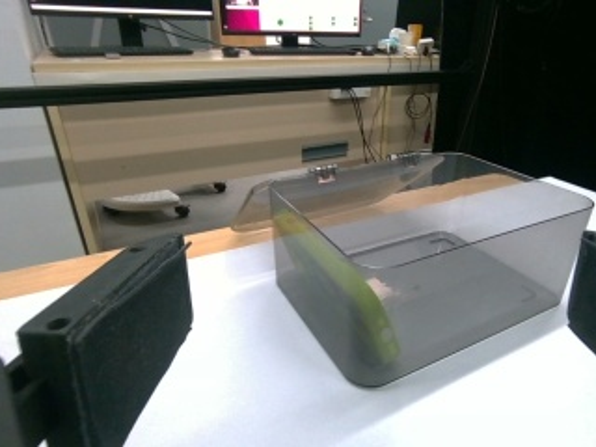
Query: what is distance of the case located at x=341, y=280 to the camera
Use inches.
Result: 9.9 inches
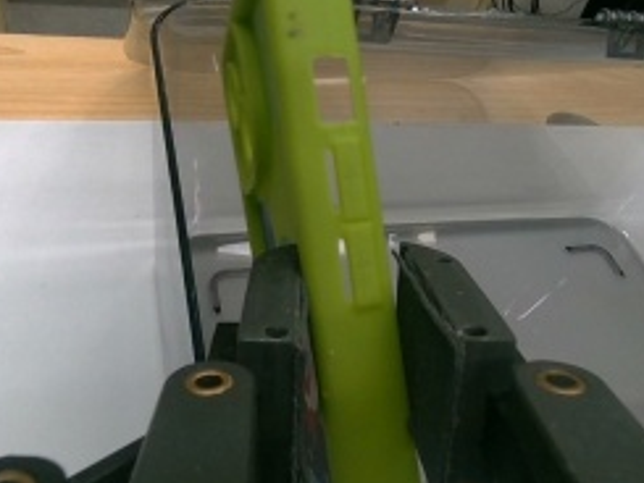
Query: what is distance of the case located at x=314, y=192 to the camera
Use inches.
Result: 3.7 inches
